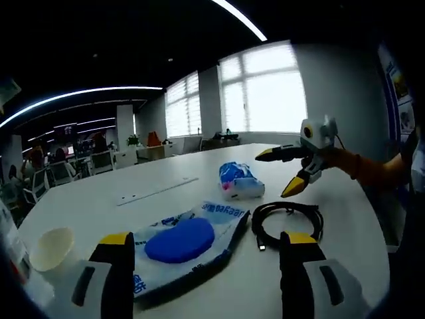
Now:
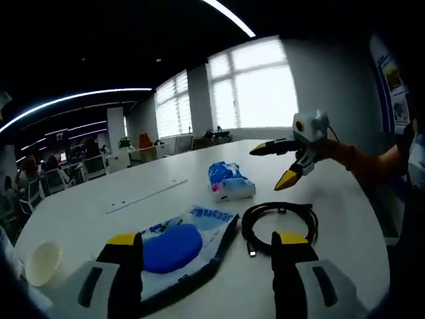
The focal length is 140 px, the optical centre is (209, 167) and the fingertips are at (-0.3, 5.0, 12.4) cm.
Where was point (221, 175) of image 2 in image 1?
[232, 174]
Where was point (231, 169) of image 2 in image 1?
[242, 169]
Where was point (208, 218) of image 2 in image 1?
[220, 213]
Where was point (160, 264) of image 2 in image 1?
[172, 254]
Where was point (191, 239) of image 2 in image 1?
[204, 232]
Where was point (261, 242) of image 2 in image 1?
[270, 237]
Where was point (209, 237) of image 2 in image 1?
[221, 230]
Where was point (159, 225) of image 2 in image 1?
[171, 218]
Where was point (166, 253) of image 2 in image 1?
[179, 244]
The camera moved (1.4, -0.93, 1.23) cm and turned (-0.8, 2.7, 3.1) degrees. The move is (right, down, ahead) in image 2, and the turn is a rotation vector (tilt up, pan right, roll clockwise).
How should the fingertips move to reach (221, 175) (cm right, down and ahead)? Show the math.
Match in image 1: (232, 174)
Lens distortion: small
With the camera's turn undone = (232, 174) rotated by (0.8, -2.7, -3.1) degrees = (226, 171)
Disparity in x = 226 − 221 = 5 px, too small to triangulate
Estimated depth ≈ 34.6 cm
Right of the camera = (x − centre x) × depth / focal length = (221 − 209) × 34.6 / 140 = 3.0 cm
Down from the camera = (y − centre y) × depth / focal length = (175 − 167) × 34.6 / 140 = 2.0 cm
From the fingertips = (right, down, depth) − fingertips = (3.0, 2.0, 34.6) − (-0.3, 5.0, 12.4) = (3.3, -3.0, 22.2) cm
If I closed now, would that point be between the fingertips? no
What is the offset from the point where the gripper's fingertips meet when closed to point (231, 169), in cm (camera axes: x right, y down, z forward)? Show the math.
Match in image 1: (242, 169)
Lens distortion: small
With the camera's turn undone = (242, 169) rotated by (0.8, -2.7, -3.1) degrees = (235, 165)
Disparity in x = 235 − 231 = 4 px, too small to triangulate
Estimated depth ≈ 34.3 cm
Right of the camera = (x − centre x) × depth / focal length = (231 − 209) × 34.3 / 140 = 5.4 cm
Down from the camera = (y − centre y) × depth / focal length = (169 − 167) × 34.3 / 140 = 0.5 cm
From the fingertips = (right, down, depth) − fingertips = (5.4, 0.5, 34.3) − (-0.3, 5.0, 12.4) = (5.7, -4.5, 21.9) cm
If I closed now, would that point be between the fingertips? no
